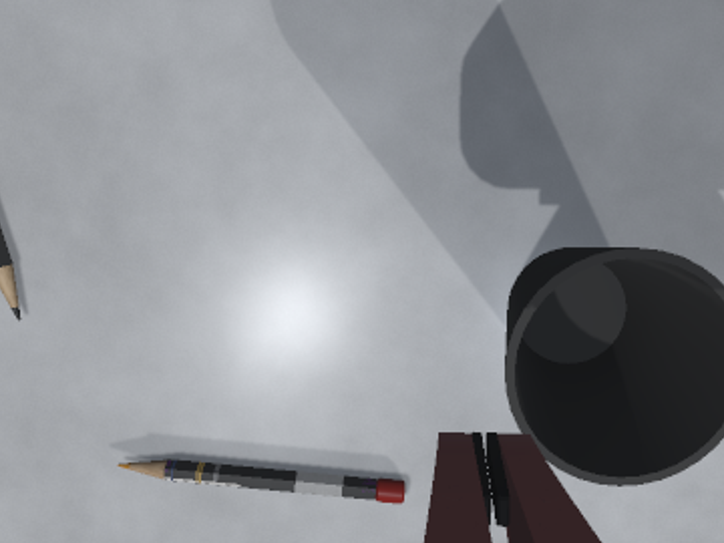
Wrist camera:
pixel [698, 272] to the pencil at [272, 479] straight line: 196 millimeters
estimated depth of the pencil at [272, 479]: 301 millimeters
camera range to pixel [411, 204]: 286 millimeters
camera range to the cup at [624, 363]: 267 millimeters
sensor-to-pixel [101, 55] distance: 288 millimeters
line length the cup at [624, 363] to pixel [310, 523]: 158 millimeters
